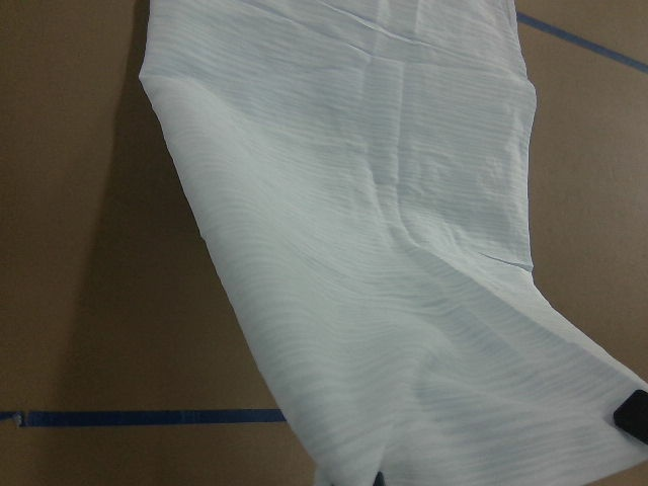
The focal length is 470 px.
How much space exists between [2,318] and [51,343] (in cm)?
3.2

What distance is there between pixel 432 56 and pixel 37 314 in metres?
0.371

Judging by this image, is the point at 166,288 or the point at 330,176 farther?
the point at 330,176

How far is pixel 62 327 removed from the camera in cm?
30.7

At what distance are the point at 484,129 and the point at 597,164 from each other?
167 millimetres

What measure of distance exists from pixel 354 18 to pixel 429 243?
19.6 cm

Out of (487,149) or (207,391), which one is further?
(487,149)

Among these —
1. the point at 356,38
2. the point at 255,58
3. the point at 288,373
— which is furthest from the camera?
the point at 356,38

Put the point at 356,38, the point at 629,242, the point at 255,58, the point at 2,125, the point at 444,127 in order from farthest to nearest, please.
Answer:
the point at 629,242 > the point at 444,127 > the point at 356,38 > the point at 255,58 > the point at 2,125

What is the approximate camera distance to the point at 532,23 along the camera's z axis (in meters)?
0.481

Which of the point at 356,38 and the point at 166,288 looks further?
the point at 356,38

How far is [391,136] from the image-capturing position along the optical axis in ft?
1.314

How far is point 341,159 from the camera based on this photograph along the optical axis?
0.377 meters

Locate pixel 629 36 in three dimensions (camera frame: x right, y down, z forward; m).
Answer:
(0.355, -0.244, 0.545)

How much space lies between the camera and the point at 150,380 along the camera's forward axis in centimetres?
32.5

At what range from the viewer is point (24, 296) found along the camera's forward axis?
300mm

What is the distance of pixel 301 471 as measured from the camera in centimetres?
36.5

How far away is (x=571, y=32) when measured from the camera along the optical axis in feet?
1.660

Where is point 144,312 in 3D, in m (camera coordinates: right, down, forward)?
(-0.125, 0.046, 0.327)

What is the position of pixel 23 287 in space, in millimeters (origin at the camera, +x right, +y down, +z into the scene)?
(-192, 26, 300)

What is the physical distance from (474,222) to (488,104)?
11.3 cm

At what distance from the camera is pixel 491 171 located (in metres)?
0.440

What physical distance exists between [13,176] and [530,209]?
435 millimetres
